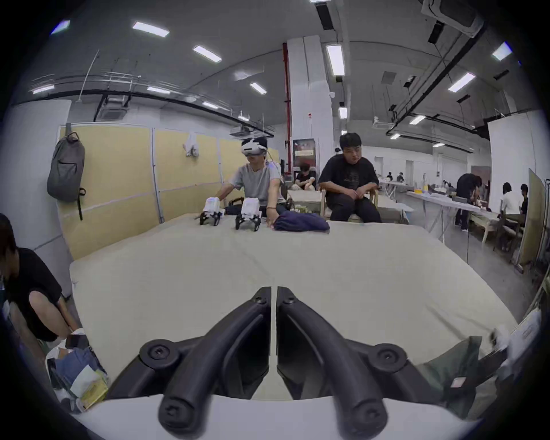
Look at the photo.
depth excess of the point at (263, 239) over the point at (176, 267): 245 mm
depth of the point at (368, 210): 1278 mm
estimated depth of the point at (345, 314): 334 mm
lens-to-point at (350, 142) distance: 1183 mm
the point at (353, 134) camera depth: 1186 mm
